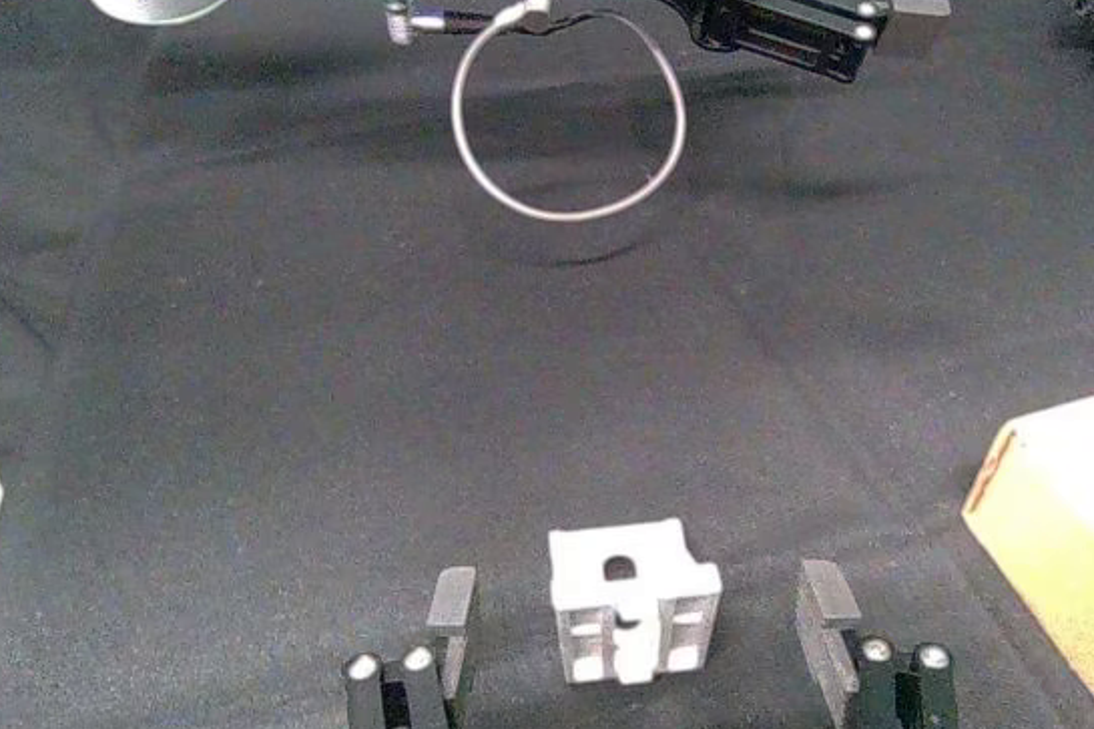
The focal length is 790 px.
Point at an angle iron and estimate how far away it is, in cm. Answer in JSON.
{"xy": [635, 603], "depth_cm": 16.3}
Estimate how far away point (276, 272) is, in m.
0.304
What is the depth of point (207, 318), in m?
0.286
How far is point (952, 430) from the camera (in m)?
0.242
